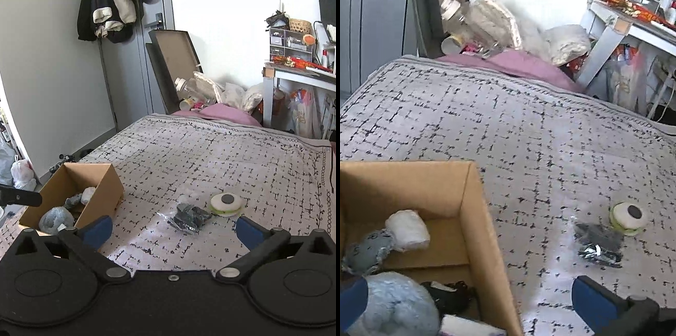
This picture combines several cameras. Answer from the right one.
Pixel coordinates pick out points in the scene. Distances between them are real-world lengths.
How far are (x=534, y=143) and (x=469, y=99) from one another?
6.57 inches

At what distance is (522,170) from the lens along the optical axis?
501 millimetres

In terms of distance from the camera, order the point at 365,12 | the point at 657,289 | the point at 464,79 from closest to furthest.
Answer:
the point at 657,289 → the point at 464,79 → the point at 365,12

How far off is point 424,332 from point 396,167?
170 millimetres

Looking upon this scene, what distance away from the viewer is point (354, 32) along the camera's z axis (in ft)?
3.930

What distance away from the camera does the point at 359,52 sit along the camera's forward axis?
126.2cm

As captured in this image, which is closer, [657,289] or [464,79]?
[657,289]

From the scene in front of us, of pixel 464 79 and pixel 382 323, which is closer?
pixel 382 323

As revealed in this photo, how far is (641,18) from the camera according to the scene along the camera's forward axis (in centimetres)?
85.3

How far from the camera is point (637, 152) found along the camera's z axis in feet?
2.021

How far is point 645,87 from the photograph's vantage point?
1.064m

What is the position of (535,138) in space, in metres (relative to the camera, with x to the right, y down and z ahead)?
(0.051, -0.054, 0.577)

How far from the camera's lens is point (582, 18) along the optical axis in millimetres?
1091

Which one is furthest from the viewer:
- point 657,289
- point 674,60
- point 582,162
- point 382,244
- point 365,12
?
point 365,12

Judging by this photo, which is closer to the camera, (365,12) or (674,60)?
(674,60)

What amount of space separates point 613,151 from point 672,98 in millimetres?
825

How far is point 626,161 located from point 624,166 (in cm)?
2.0

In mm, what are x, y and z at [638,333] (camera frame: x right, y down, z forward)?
(38, 44, 72)

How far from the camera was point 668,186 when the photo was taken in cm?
57.3

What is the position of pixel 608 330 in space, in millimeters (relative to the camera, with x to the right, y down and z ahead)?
(29, 43, 73)

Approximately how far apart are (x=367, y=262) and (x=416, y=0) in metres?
0.741

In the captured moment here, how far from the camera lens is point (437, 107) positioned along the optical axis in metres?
0.574

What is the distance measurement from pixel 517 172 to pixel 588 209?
12.6 cm
